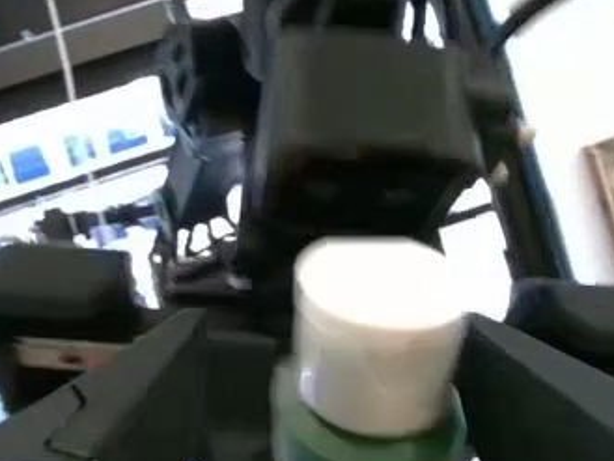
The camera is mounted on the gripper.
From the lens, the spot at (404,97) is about 0.13 m away.
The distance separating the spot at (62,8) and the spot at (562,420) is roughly 3.56 m.
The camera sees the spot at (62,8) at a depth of 3.14 m.
